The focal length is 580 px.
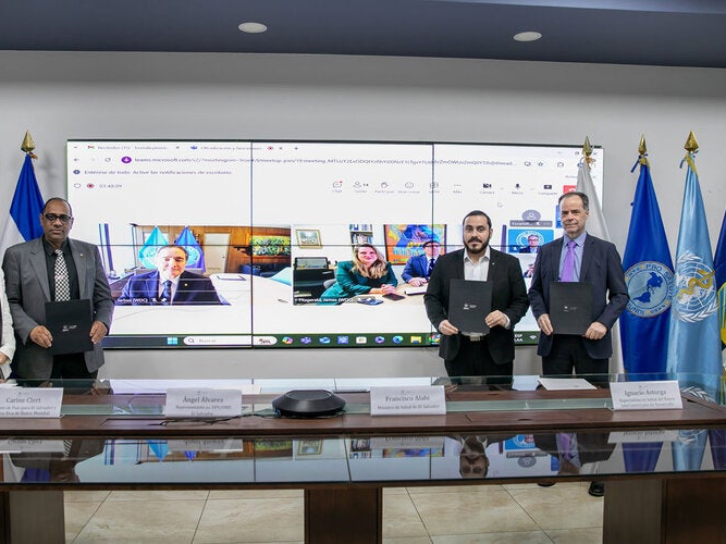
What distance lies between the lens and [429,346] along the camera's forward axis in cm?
398

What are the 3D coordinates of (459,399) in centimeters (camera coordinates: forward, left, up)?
(193, -32, -43)

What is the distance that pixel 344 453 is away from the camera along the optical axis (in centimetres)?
140

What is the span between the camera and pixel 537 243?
402 cm

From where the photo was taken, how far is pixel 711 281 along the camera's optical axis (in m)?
3.65

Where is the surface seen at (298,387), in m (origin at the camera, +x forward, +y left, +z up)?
(2.08, 0.23, -0.42)

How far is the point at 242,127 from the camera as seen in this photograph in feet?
12.8

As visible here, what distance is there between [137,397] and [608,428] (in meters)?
1.48

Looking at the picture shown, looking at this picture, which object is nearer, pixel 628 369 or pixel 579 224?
pixel 579 224

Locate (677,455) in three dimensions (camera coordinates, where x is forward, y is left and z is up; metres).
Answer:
(1.40, -0.76, -0.44)

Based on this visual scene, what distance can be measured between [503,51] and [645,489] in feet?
9.79

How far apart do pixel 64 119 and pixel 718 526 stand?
13.5 feet

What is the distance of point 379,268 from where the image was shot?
3.93m

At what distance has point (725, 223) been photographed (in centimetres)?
381

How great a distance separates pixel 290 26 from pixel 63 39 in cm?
146

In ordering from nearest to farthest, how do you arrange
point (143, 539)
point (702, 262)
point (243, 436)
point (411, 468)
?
point (411, 468) < point (243, 436) < point (143, 539) < point (702, 262)

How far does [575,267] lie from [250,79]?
7.93 ft

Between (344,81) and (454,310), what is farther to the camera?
(344,81)

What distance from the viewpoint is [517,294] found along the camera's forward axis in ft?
10.3

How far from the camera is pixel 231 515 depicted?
287 cm

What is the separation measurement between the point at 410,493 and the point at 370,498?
5.51ft

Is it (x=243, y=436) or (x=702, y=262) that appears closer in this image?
(x=243, y=436)

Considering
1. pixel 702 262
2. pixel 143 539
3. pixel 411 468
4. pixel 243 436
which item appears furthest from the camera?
pixel 702 262
